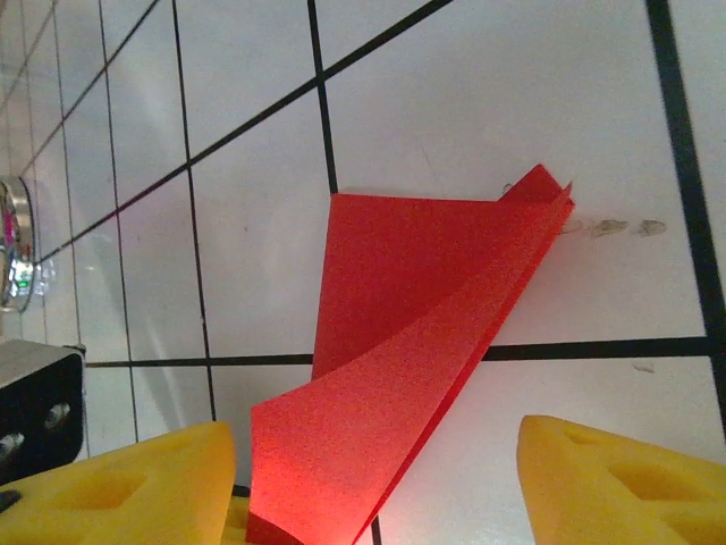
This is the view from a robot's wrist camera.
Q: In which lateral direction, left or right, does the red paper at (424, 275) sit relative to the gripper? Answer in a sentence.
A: With the gripper as reference, the red paper at (424, 275) sits to the right.
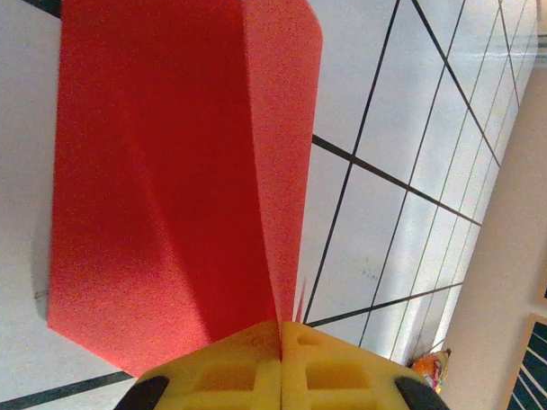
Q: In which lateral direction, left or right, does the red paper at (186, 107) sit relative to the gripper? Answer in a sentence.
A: With the gripper as reference, the red paper at (186, 107) sits to the left.
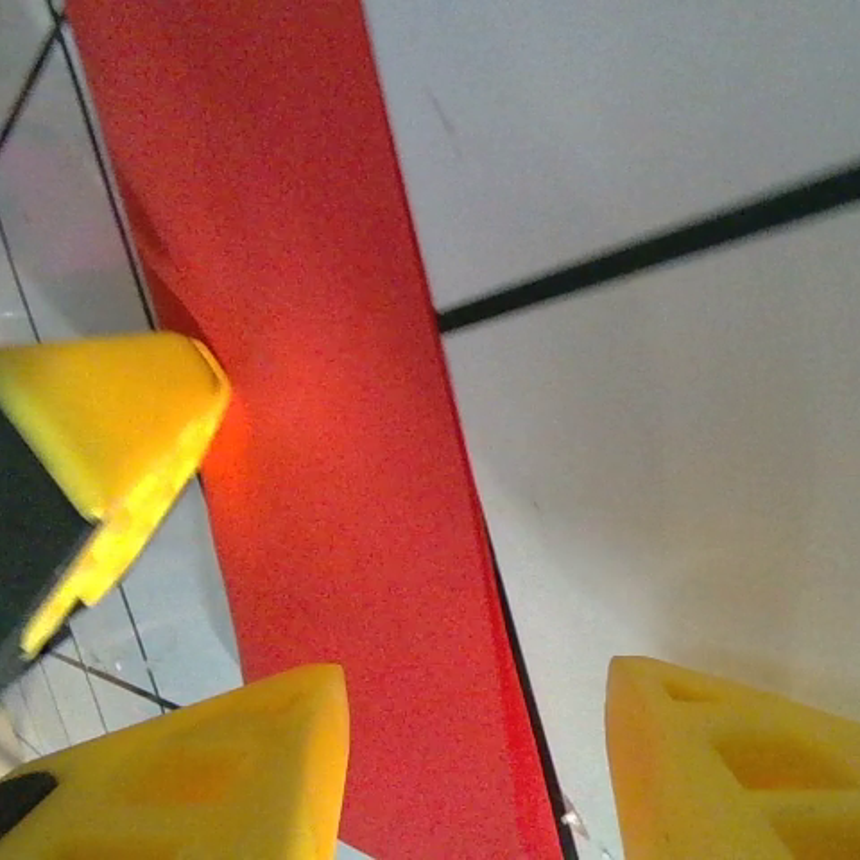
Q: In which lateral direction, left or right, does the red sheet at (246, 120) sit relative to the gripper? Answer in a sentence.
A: With the gripper as reference, the red sheet at (246, 120) sits to the left.
